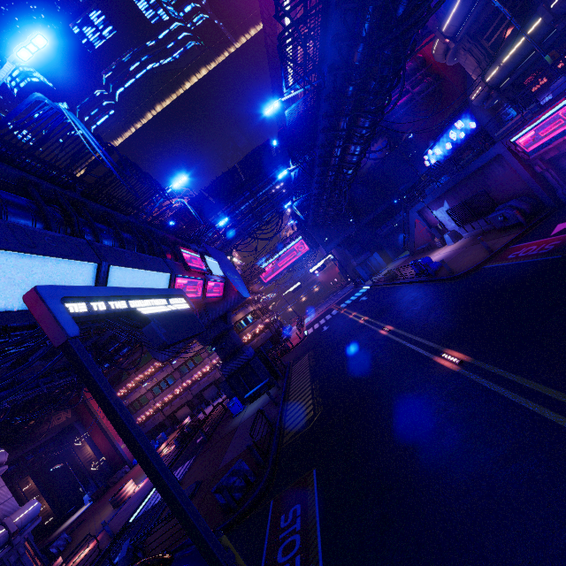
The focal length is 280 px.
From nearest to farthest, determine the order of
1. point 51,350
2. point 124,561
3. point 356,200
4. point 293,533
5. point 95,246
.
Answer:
point 293,533, point 95,246, point 124,561, point 51,350, point 356,200

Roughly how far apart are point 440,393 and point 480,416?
5.67ft

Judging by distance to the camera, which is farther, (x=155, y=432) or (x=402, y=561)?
(x=155, y=432)

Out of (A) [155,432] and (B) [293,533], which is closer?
(B) [293,533]

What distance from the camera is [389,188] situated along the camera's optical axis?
144 ft

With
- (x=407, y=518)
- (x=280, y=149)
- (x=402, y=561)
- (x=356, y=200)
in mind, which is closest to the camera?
(x=402, y=561)

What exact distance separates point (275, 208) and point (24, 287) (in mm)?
28356

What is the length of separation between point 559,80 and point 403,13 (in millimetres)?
8135

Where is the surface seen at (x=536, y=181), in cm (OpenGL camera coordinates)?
(1388, 555, -1550)

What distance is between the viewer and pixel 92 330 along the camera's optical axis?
543 inches

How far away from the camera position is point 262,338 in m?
40.6

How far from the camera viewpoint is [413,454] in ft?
23.2

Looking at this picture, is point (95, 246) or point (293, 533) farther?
point (95, 246)

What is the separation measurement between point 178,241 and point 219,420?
16816 mm

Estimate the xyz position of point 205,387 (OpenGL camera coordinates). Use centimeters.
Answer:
(-1103, -1494, -4034)

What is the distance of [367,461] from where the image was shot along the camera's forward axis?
7.97m

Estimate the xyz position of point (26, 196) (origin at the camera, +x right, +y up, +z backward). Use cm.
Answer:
(-811, 273, -897)

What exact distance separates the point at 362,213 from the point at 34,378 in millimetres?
43525

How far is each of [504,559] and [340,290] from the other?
60.5 m

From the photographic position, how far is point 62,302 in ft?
15.0

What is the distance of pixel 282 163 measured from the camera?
33.3 meters

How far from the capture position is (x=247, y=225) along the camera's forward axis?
109 ft

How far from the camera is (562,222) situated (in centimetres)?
1351
